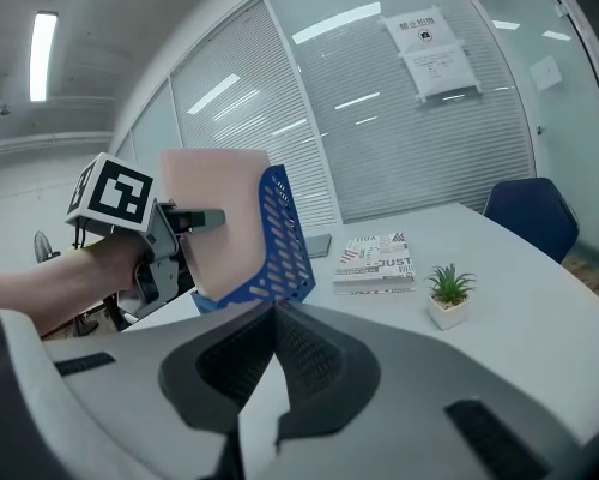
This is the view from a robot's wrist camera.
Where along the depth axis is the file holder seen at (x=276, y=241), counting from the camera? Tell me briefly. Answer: 34.7 cm from the camera.
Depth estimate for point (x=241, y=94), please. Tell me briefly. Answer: About 87.7 cm.
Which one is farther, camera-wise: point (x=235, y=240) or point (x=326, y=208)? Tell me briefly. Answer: My answer is point (x=326, y=208).
